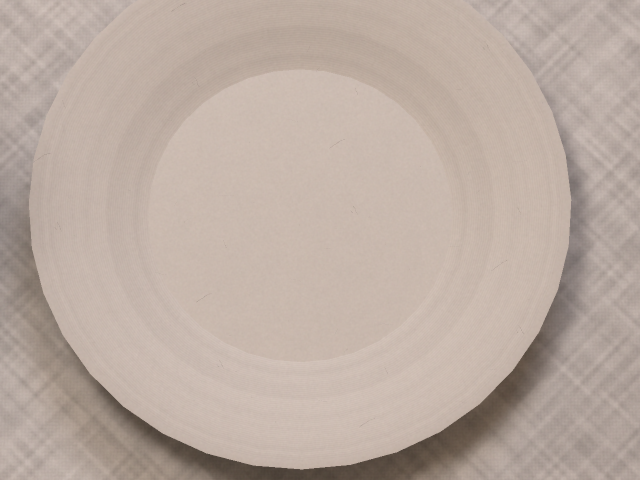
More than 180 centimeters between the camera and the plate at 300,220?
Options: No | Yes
No
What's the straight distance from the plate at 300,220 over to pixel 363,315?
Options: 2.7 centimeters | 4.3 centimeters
4.3 centimeters
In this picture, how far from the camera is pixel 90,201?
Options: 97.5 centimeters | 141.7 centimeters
97.5 centimeters
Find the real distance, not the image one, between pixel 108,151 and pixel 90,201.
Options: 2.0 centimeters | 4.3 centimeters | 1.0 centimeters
2.0 centimeters
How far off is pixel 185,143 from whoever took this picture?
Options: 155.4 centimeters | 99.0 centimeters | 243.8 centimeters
99.0 centimeters
